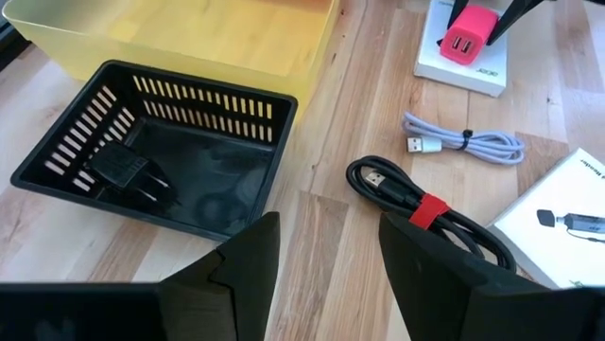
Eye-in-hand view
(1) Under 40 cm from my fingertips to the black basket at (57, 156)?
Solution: Yep.
